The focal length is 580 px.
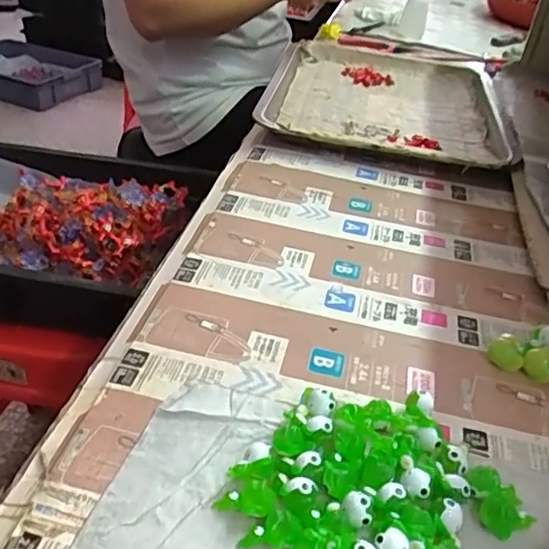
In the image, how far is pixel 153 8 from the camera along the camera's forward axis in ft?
2.913

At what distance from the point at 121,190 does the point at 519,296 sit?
0.565 metres

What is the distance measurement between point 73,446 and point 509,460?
8.58 inches

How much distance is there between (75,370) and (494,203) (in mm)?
506

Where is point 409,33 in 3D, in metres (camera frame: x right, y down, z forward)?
(0.241, -0.429, 1.037)

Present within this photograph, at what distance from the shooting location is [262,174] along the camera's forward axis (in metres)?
0.523

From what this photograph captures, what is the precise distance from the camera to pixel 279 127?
0.564 metres

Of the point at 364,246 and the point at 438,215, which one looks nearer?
the point at 364,246

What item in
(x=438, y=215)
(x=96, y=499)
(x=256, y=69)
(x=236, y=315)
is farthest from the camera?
(x=256, y=69)

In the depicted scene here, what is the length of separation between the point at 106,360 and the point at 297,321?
118 millimetres

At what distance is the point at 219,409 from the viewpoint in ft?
0.996

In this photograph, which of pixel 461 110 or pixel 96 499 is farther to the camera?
pixel 461 110

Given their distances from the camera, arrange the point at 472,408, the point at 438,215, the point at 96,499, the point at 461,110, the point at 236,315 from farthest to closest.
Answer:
the point at 461,110 > the point at 438,215 > the point at 236,315 > the point at 472,408 > the point at 96,499

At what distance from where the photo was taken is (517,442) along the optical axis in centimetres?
30.9

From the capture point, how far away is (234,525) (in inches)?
9.99

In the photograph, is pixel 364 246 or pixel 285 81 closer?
pixel 364 246

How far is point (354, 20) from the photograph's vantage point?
117.2 centimetres

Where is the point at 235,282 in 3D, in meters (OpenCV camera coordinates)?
(-0.027, 0.006, 0.396)

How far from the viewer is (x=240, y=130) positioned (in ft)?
3.639

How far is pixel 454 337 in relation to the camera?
0.373 metres

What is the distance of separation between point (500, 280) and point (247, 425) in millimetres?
232

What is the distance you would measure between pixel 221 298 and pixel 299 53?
0.542 meters

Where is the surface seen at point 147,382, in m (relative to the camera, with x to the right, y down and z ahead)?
(-0.069, 0.059, 0.317)
